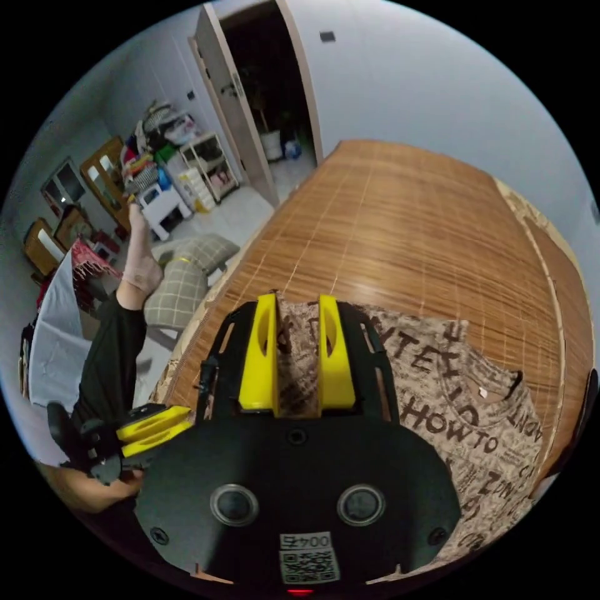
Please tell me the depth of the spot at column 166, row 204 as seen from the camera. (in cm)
144 centimeters.

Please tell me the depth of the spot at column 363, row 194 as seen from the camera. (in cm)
37 centimeters.

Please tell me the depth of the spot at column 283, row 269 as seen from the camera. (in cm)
29 centimeters.

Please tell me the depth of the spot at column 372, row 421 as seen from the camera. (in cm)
5 centimeters.

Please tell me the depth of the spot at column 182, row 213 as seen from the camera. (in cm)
167 centimeters.

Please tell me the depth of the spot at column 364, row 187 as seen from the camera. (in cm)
39 centimeters.

